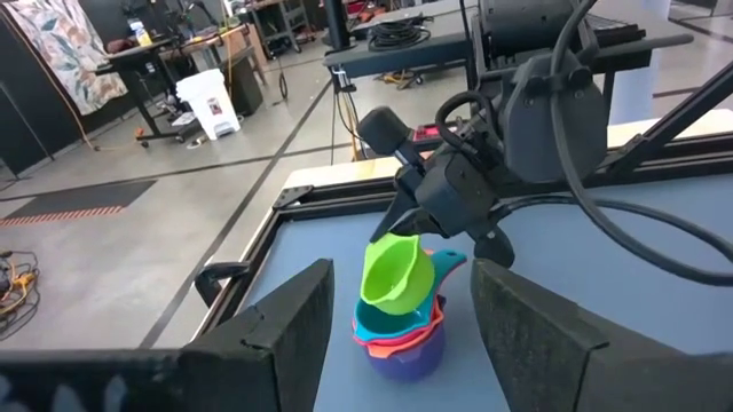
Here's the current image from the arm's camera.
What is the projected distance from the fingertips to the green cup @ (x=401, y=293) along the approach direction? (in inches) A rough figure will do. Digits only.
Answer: 6
